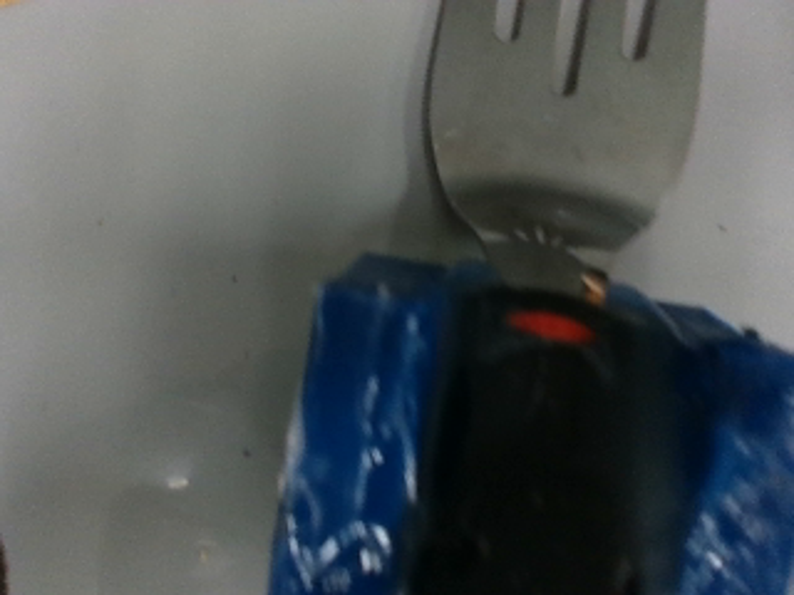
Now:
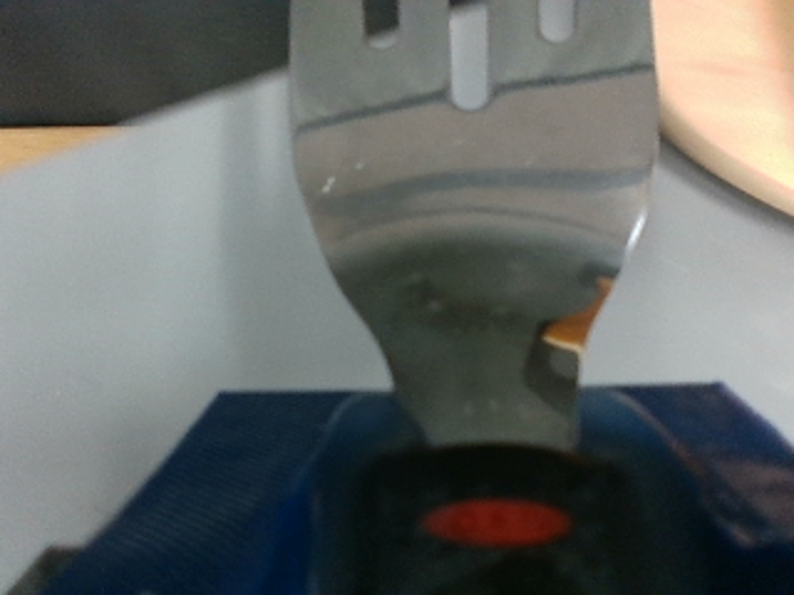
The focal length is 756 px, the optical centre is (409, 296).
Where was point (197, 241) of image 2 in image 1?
[369, 108]
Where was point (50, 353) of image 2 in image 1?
[175, 231]
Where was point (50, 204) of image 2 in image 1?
[183, 32]
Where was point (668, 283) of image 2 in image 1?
out of view
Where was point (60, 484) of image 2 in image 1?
[179, 401]
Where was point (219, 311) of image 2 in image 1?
[392, 206]
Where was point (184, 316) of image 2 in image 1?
[347, 206]
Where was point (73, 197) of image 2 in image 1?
[212, 26]
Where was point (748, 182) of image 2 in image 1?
out of view
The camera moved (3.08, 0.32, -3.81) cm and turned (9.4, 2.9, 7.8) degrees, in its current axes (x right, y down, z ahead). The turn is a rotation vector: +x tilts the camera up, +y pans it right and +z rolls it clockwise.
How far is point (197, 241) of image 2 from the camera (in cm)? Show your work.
Same point in image 1: (369, 108)
Lens distortion: small
With the camera's turn undone = (369, 108) rotated by (-9.4, -2.9, -7.8) degrees = (316, 244)
Parallax in x = 316 − 197 = 119 px
Pixels from centre = 316 − 409 = -93 px
Depth = (focal length × move right − pixels from centre × move ahead) / parallax = (756 × 3.08 − (-93) × (-3.81)) / 119 = (2328.48 − 354.33) / 119 = 1974.15 / 119 = 16.6 cm
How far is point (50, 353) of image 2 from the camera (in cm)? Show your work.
Same point in image 1: (175, 231)
Lens distortion: small
With the camera's turn undone = (175, 231) rotated by (-9.4, -2.9, -7.8) degrees = (133, 391)
Parallax in x = 133 − 50 = 83 px
Pixels from centre = 133 − 409 = -276 px
Depth = (focal length × move right − pixels from centre × move ahead) / parallax = (756 × 3.08 − (-276) × (-3.81)) / 83 = (2328.48 − 1051.56) / 83 = 1276.92 / 83 = 15.4 cm
